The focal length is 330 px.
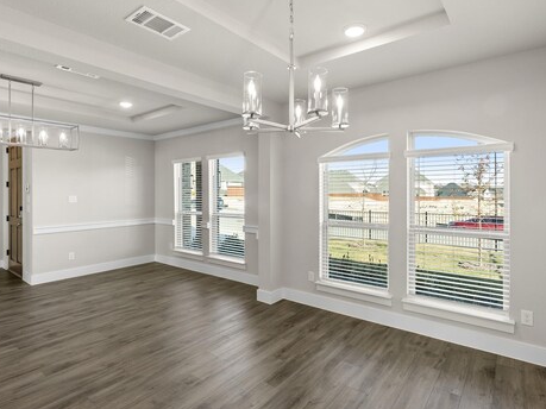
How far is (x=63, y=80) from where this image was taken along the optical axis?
385 centimetres

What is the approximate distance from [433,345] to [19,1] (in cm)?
435

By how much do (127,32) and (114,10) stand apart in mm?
339

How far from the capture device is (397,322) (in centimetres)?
360

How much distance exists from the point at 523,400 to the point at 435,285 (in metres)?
1.17

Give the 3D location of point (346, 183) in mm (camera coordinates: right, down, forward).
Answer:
(918, -261, 4027)

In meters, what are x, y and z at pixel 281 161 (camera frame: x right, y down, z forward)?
(0.13, -0.61, 4.59)

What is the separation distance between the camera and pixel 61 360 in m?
3.10

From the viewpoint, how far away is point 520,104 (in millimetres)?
2795

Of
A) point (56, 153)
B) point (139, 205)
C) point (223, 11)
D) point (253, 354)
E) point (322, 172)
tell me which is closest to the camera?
point (223, 11)

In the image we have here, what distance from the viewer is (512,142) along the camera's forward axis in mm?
2844

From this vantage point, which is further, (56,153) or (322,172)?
(56,153)

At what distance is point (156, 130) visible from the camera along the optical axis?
21.3 ft

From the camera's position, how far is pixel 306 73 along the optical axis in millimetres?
3346

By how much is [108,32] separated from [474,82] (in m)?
3.24

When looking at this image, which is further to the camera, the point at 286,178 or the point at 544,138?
the point at 286,178

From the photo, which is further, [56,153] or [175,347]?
[56,153]

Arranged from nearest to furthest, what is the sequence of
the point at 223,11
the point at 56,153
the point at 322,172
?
1. the point at 223,11
2. the point at 322,172
3. the point at 56,153

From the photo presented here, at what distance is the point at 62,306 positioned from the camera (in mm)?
4547

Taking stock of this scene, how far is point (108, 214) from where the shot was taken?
6594 millimetres

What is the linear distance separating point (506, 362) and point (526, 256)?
3.11 ft

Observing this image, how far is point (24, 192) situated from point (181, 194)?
2572 mm

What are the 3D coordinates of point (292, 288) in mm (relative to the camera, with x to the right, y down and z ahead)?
(272, 1146, 4567)
